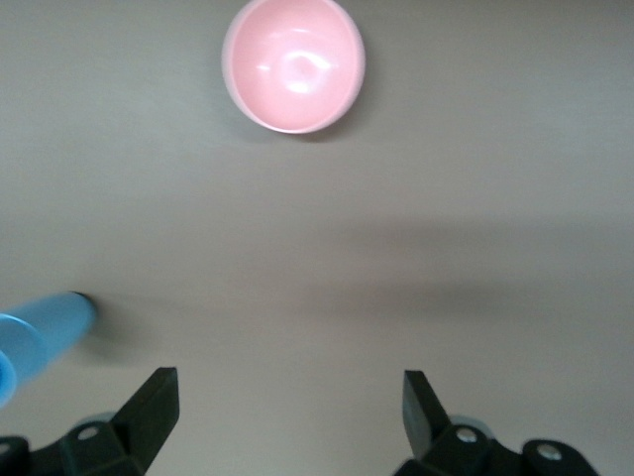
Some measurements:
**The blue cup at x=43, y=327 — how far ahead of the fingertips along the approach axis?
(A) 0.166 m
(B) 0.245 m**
B

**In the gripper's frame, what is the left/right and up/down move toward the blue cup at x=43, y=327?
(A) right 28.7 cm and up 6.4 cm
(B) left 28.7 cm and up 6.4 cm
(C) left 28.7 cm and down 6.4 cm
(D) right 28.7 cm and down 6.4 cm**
C

